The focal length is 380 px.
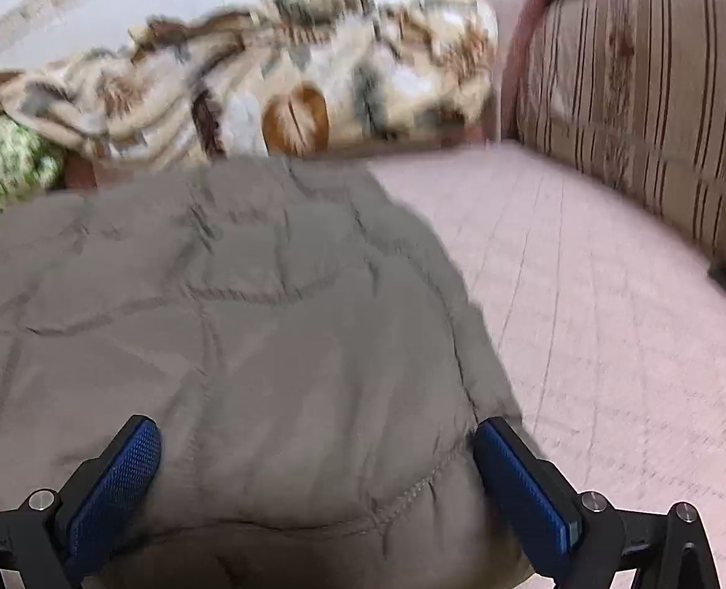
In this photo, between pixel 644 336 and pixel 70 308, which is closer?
pixel 70 308

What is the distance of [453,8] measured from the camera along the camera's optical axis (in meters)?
0.58

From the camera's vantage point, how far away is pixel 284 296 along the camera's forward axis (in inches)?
6.03

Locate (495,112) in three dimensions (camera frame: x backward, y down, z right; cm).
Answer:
(-64.4, -34.6, 26.1)

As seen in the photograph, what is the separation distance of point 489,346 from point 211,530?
0.11 meters

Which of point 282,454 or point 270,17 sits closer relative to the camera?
point 282,454

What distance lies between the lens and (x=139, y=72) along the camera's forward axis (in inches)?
20.93

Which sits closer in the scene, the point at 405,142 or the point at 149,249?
the point at 149,249

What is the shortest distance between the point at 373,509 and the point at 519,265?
10.39 inches

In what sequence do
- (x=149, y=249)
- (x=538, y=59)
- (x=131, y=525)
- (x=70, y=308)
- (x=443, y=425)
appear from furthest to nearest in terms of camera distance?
(x=538, y=59) → (x=149, y=249) → (x=70, y=308) → (x=443, y=425) → (x=131, y=525)

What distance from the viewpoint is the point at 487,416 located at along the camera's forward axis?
116mm

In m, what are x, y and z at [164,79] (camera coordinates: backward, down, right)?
(-0.526, -0.383, -0.333)

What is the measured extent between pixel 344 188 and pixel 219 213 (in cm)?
8.8

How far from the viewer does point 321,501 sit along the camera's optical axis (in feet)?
0.30

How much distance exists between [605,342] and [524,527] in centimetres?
19.8

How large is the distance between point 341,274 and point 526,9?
2.391 ft

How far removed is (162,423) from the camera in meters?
0.11

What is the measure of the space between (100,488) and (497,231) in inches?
14.55

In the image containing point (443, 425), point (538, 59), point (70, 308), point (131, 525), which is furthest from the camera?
point (538, 59)

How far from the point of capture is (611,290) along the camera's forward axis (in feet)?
0.88

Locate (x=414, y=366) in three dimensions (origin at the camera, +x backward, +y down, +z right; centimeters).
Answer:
(-12.4, 2.4, 1.7)

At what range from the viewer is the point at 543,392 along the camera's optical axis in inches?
7.83

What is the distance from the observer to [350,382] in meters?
0.12
